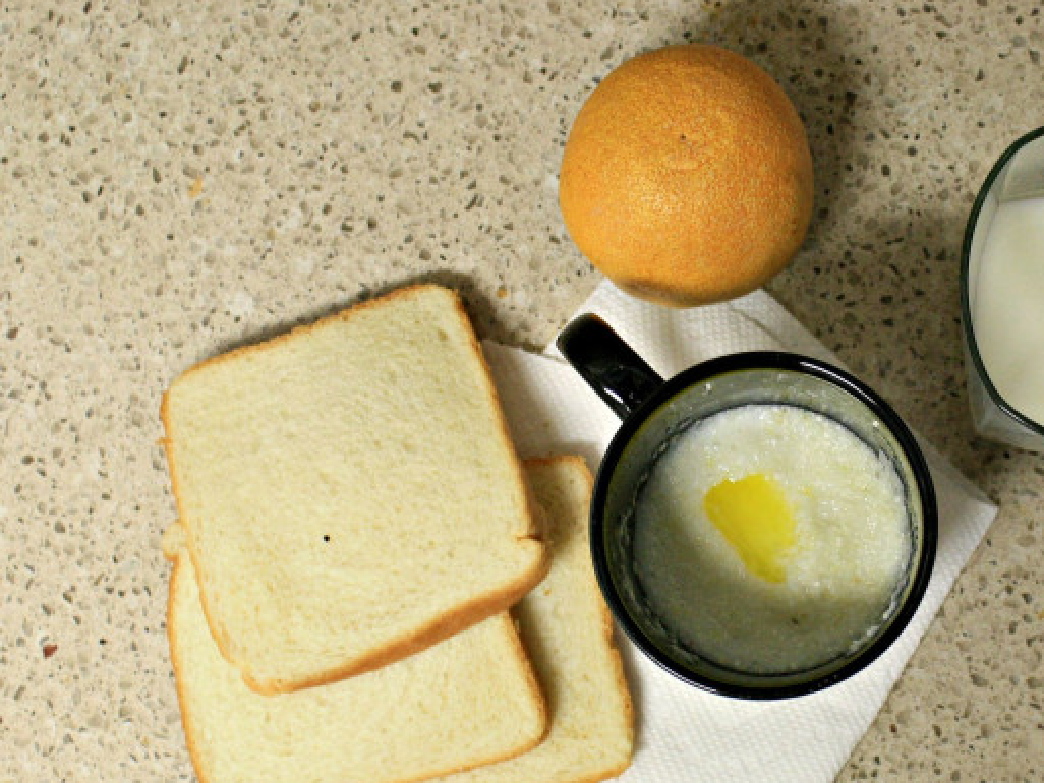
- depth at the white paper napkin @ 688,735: 522 millimeters
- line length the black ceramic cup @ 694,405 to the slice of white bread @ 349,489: 113 millimeters
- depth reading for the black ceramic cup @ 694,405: 482 millimeters
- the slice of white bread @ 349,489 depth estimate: 517 millimeters
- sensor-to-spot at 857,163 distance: 534 millimeters
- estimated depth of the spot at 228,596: 520 millimeters
